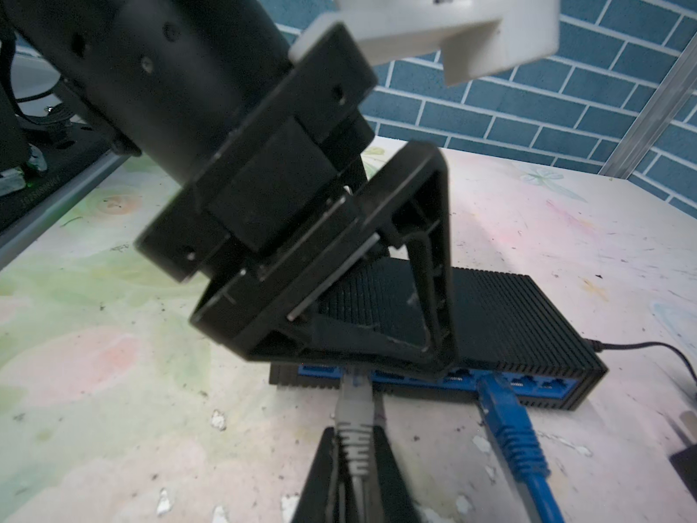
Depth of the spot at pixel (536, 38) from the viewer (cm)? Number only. 9.6
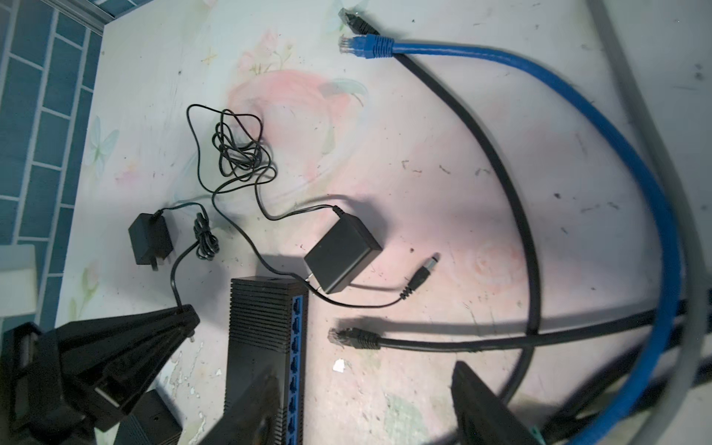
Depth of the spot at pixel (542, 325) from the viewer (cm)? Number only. 15.2
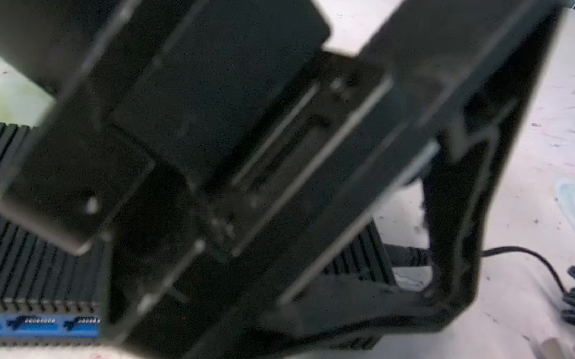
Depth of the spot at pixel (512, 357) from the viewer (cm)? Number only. 14.2
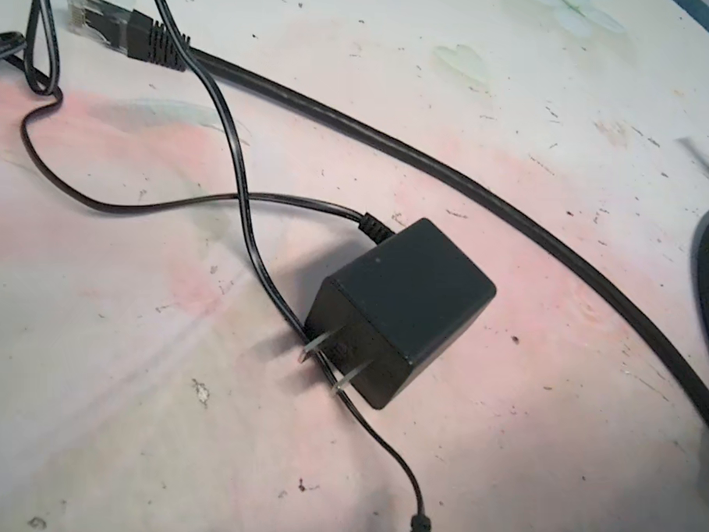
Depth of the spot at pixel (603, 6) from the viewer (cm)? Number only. 49.3
